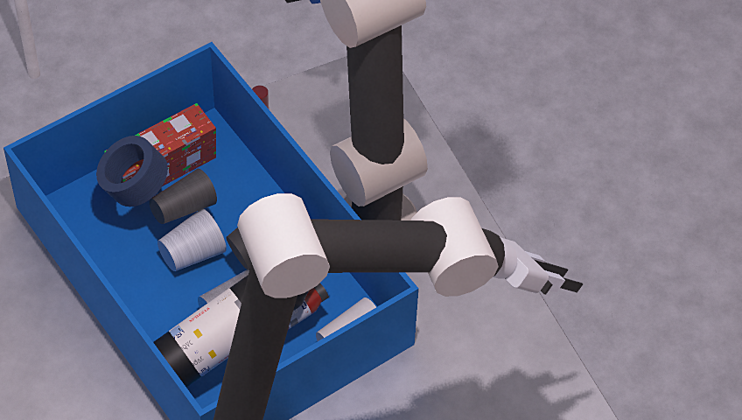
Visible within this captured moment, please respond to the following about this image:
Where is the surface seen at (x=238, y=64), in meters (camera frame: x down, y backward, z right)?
(-0.346, -4.638, -0.315)

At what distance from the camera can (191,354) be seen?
9.848ft

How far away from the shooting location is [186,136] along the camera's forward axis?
3283mm

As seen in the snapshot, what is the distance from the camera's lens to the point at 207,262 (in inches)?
127.94

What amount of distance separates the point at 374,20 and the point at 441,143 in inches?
24.86

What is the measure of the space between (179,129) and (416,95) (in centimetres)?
44.4

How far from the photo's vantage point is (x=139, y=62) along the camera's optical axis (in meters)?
4.635

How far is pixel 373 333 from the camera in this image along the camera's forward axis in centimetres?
304.9

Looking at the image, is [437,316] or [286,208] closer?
[286,208]

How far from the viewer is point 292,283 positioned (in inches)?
96.25

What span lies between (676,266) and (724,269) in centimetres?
10.5

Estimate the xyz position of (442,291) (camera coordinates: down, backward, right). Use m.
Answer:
(0.108, -2.571, 0.094)

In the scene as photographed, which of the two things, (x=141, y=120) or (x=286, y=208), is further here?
(x=141, y=120)

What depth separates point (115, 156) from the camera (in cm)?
320.4

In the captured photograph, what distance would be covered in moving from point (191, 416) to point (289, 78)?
776 mm

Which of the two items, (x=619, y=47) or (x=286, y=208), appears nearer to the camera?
(x=286, y=208)

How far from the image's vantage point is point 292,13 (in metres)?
4.732

